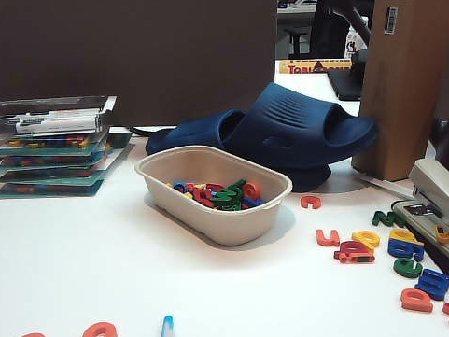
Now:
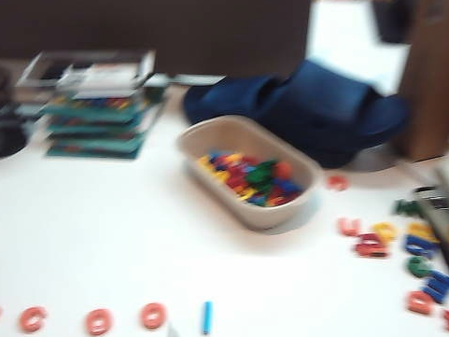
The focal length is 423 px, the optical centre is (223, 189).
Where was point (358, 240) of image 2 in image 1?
[339, 248]
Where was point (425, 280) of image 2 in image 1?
[417, 279]
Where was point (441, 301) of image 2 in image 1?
[439, 297]
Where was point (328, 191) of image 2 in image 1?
[302, 210]
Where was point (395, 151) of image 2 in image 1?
[365, 174]
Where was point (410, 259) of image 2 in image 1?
[397, 261]
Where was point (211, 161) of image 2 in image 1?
[177, 187]
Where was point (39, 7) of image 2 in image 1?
[2, 61]
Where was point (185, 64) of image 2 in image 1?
[149, 114]
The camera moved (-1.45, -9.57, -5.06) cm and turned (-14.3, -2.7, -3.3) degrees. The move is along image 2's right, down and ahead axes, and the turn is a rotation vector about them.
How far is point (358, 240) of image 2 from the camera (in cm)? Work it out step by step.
Same point in image 1: (339, 248)
Lens distortion: small
Without the rotation = (339, 248) rotated by (14.3, 2.7, 3.3) degrees = (360, 149)
Disparity in y = 149 - 240 = -91 px
Pixels from centre = 149 - 189 = -40 px
Depth = (focal length × move down - pixels from centre × move ahead) / disparity = (423 × (-9.57) - (-40) × (-5.06)) / (-91) = (-4048.11 - 202.4) / (-91) = -4250.51 / (-91) = 46.7 cm
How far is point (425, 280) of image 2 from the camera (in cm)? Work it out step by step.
Same point in image 1: (417, 279)
Lens distortion: small
Without the rotation = (417, 279) rotated by (14.3, 2.7, 3.3) degrees = (434, 184)
Disparity in y = 184 - 280 = -96 px
Pixels from centre = 184 - 189 = -5 px
Depth = (focal length × move down - pixels from centre × move ahead) / disparity = (423 × (-9.57) - (-5) × (-5.06)) / (-96) = (-4048.11 - 25.3) / (-96) = -4073.41 / (-96) = 42.4 cm
